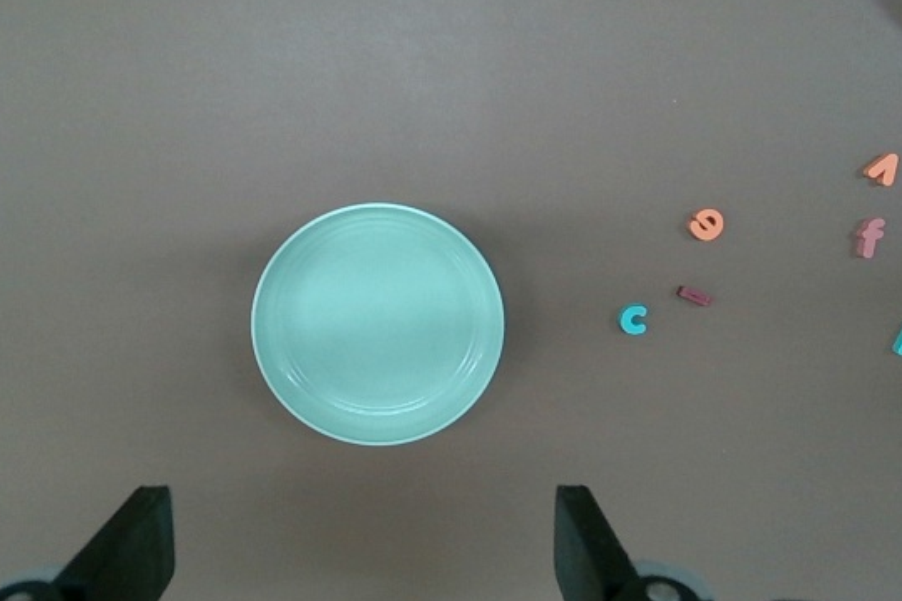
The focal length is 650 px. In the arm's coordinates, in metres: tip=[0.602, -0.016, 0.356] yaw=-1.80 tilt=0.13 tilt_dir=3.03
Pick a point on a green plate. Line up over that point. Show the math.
Green plate: at (377, 323)
Going straight down, the gripper lands at: (386, 234)
Error right in the image ≈ -0.009 m
Error up in the image ≈ -0.074 m
Image right, in the arm's axes = (cos(yaw), sin(yaw)) = (cos(-1.80), sin(-1.80)) = (-0.227, -0.974)
Image up, in the arm's axes = (-sin(yaw), cos(yaw)) = (0.974, -0.227)
Move = error right × image right + error up × image up = -0.009 × (-0.227, -0.974) + (-0.074) × (0.974, -0.227) = (-0.070, 0.026) m
Target = tip + move = (0.602, -0.016) + (-0.070, 0.026) = (0.532, 0.010) m
Length of the move = √((-0.070)² + 0.026²) = 0.075 m
Lined up already (within 0.02 m)? 0.075 ≥ 0.02, so no
